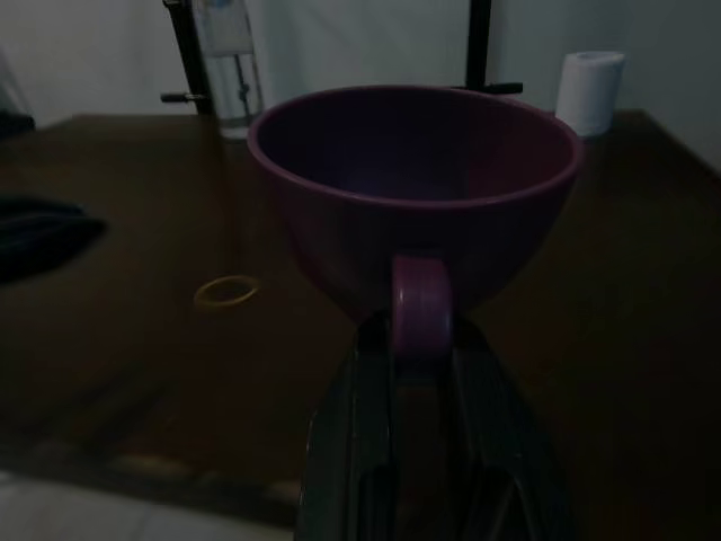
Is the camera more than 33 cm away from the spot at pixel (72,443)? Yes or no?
No
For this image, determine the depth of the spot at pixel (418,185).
Estimated at 17.0 cm.
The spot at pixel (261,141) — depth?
12.5 cm or so.
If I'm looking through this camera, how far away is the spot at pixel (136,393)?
I'd say 24.1 cm.
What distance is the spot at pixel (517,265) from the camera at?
11.4 cm or so.
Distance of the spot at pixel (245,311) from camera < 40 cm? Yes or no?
Yes
